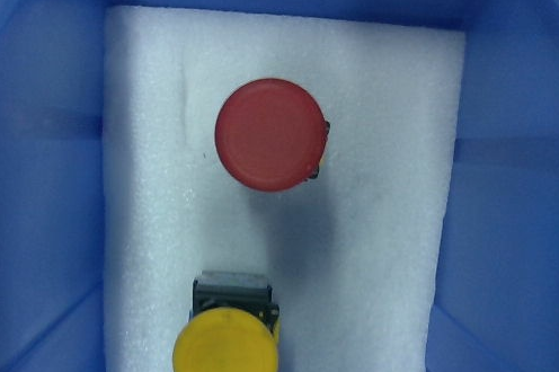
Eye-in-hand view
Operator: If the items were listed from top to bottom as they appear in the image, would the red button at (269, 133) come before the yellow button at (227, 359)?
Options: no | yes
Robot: yes
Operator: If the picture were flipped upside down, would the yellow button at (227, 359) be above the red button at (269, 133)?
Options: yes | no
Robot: yes
